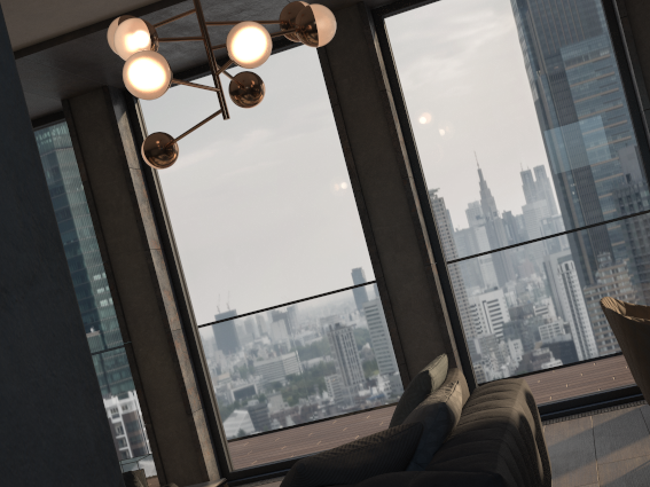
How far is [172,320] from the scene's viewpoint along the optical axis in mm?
7237

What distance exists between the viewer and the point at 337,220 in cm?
717

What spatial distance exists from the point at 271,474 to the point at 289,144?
237 centimetres

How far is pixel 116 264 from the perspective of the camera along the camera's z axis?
23.9 feet

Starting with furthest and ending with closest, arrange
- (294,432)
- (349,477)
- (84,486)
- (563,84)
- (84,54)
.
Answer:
(294,432) → (563,84) → (84,54) → (349,477) → (84,486)

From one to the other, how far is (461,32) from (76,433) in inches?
257

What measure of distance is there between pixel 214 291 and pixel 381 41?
7.00 ft

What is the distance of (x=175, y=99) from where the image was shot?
7.45 metres

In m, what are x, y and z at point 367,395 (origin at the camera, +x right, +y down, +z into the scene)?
(0.30, 1.08, 7.14)

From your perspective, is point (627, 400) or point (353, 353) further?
point (353, 353)

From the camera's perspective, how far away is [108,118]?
23.9 ft

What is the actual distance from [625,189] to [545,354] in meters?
1.22

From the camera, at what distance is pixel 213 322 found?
291 inches

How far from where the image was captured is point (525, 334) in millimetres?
6873

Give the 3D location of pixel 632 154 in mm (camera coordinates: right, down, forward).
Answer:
(2018, -583, 6706)

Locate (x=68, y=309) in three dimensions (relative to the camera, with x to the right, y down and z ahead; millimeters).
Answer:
(-190, 49, 747)

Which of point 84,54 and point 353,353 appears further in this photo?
point 353,353

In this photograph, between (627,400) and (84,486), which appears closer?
(84,486)

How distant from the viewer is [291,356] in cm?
727

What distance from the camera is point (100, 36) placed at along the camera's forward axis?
20.0 ft

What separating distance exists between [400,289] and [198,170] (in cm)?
177

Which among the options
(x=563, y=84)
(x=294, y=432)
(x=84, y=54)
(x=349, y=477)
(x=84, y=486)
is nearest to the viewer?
(x=84, y=486)

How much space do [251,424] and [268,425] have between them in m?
0.13
